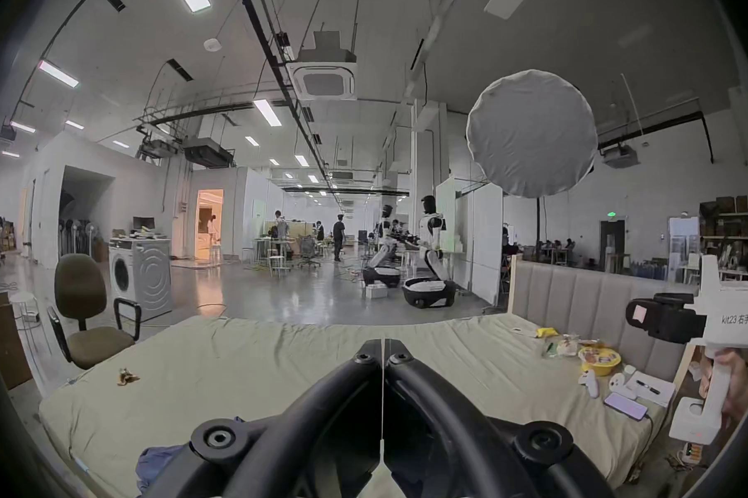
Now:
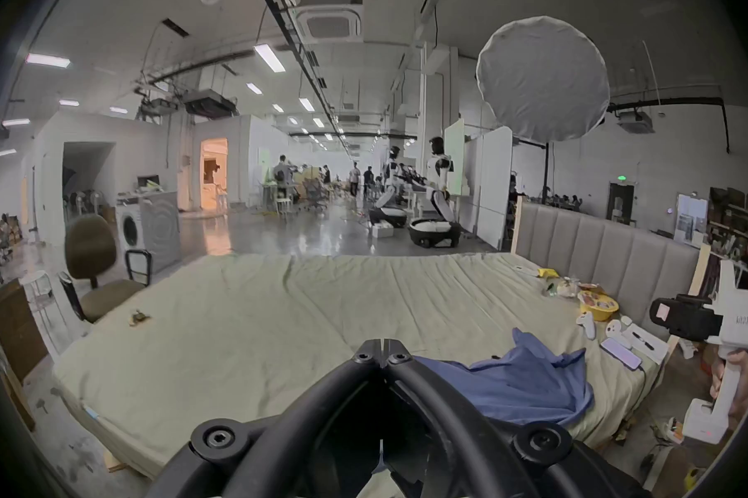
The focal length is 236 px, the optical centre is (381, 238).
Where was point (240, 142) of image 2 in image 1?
[235, 193]
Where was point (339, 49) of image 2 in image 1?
[333, 106]
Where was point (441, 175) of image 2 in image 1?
[434, 234]
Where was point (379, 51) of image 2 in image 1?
[372, 109]
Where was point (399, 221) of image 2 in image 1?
[393, 281]
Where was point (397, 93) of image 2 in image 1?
[389, 150]
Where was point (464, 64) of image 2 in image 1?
[453, 119]
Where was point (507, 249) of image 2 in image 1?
[504, 306]
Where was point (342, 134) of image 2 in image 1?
[336, 190]
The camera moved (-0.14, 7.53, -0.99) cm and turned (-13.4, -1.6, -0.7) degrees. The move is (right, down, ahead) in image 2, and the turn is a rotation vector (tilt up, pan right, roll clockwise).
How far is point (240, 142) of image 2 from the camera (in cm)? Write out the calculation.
Match in image 1: (235, 193)
Lens distortion: too large to triangulate
Depth by eye ≈ 602.7 cm
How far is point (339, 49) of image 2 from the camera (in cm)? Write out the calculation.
Match in image 1: (333, 106)
Lens distortion: too large to triangulate
Depth by eye ≈ 564.6 cm
